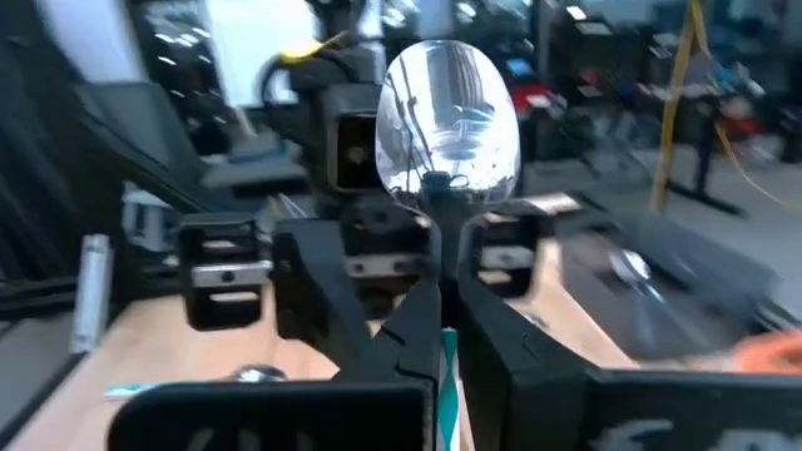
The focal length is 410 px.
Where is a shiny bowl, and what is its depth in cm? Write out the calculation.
Location: (447, 119)
Endpoints: (377, 114), (516, 123)
Span in the image = √((516 − 377)² + (123 − 114)²) = 139 px
True span ≈ 3.9 cm
Distance from the camera = focal length × true span / span in the image = 410 × 3.9 / 139 = 11.5 cm
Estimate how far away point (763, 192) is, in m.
2.919
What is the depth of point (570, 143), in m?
3.555
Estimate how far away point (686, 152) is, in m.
3.250
